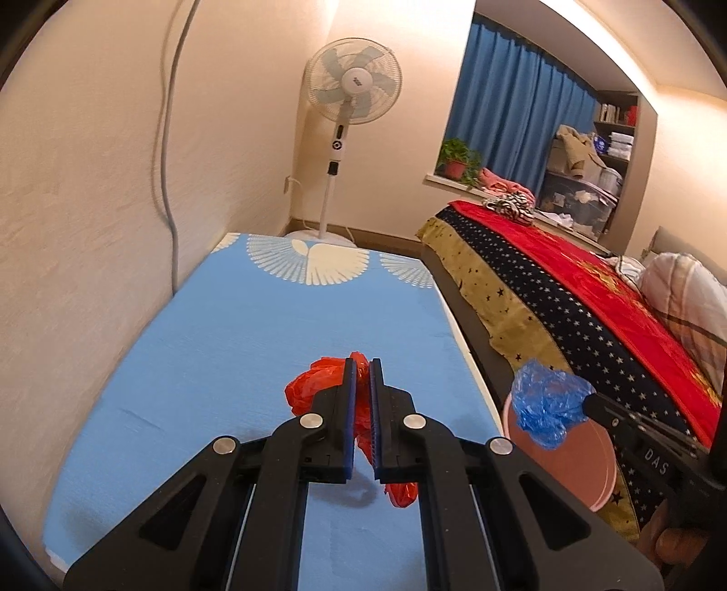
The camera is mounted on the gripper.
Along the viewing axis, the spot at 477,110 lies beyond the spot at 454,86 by 0.58 m.
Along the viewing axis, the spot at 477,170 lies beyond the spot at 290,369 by 1.49 m.
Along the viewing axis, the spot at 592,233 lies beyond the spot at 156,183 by 1.54 m.
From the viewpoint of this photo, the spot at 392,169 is 1.48 m away.
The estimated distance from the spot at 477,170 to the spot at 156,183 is 2.05 m.
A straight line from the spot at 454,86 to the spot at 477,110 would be 0.79 m long.
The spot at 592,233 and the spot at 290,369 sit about 2.65 m from each other.
